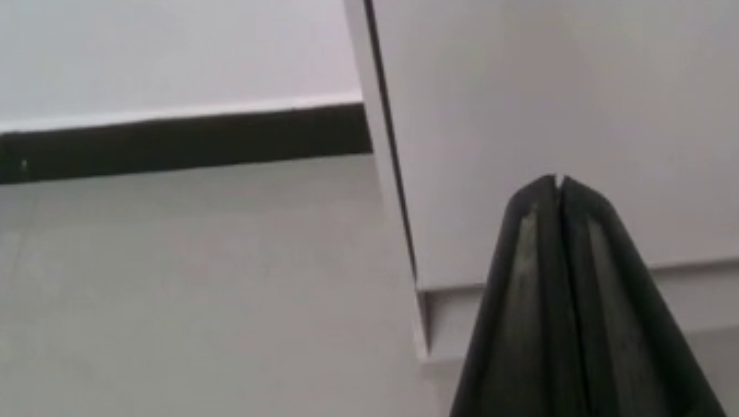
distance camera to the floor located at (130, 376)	580 mm
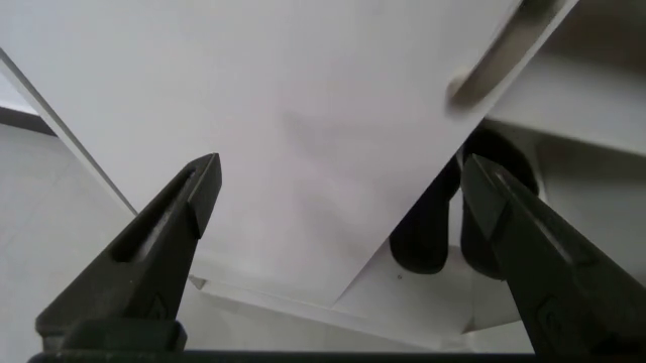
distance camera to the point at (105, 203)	679 mm
